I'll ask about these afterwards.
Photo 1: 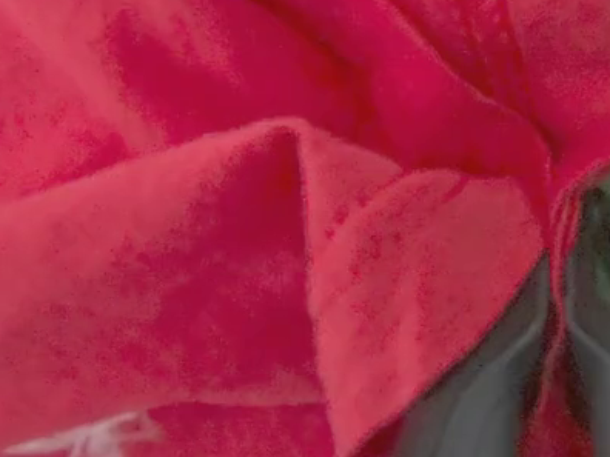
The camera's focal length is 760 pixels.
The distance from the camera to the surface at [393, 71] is 4.0 in.
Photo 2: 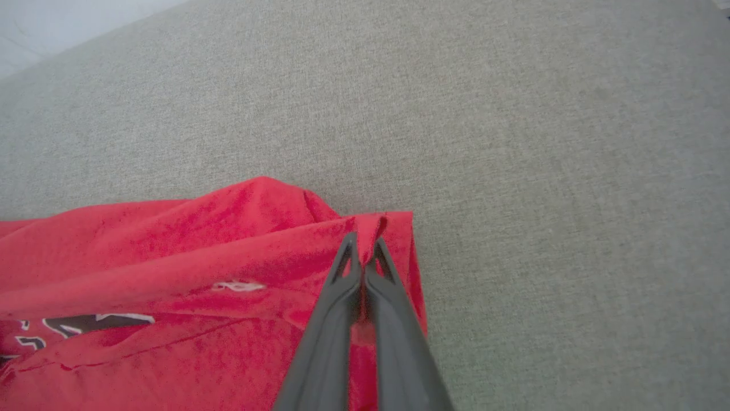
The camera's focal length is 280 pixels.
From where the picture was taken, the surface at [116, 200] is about 7.6 in away.
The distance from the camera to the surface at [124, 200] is 7.6 in.
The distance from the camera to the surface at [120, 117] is 8.9 in.
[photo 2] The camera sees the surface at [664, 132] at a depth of 6.0 in.
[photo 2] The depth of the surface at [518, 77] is 6.9 in.
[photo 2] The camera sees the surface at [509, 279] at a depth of 5.5 in.
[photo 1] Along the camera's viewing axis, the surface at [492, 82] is 3.7 in out.
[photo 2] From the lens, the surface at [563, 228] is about 5.6 in away.
